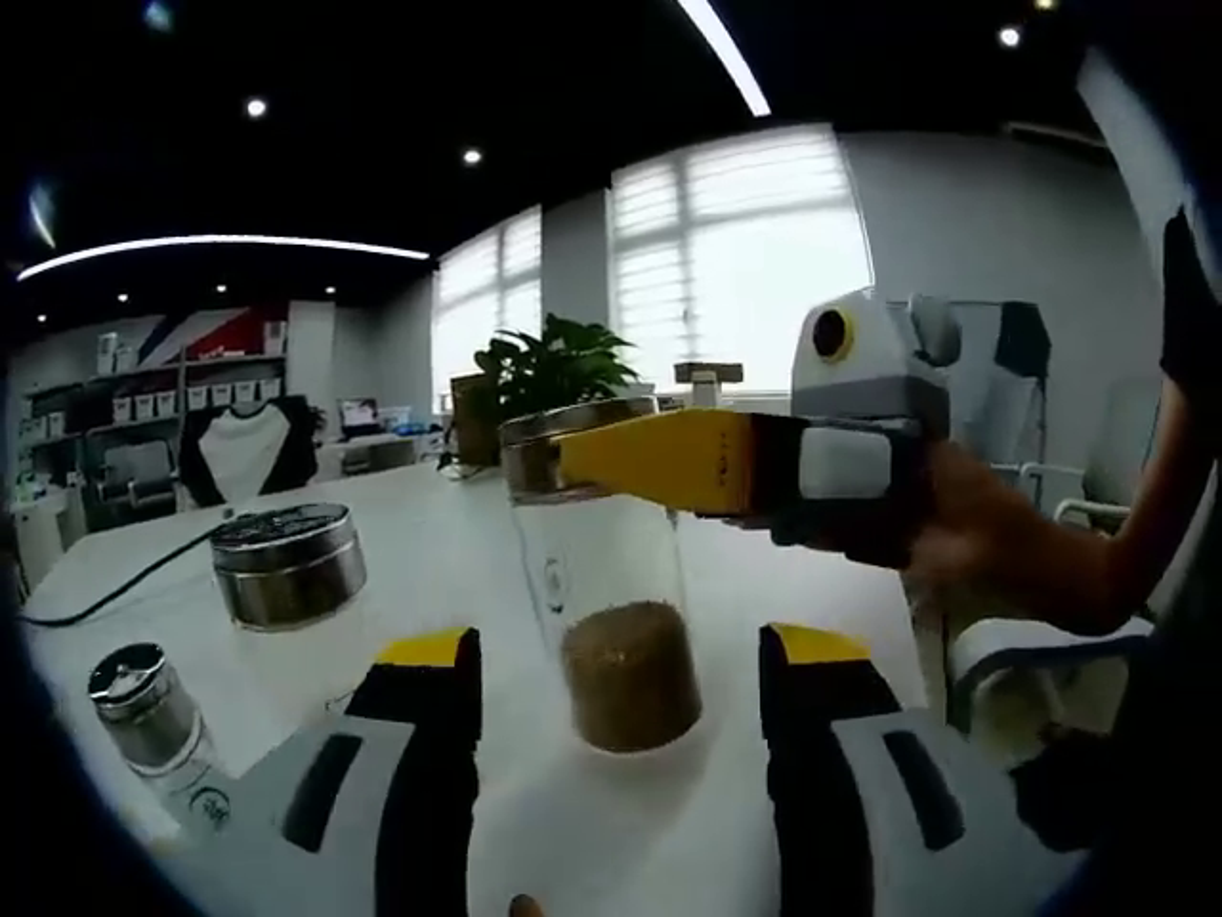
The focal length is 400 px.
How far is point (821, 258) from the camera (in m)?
1.904
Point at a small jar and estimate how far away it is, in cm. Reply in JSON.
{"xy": [600, 553], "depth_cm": 10.5}
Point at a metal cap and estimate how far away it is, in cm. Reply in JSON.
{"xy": [527, 438], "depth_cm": 10.8}
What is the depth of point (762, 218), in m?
2.038
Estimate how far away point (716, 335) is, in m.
2.323
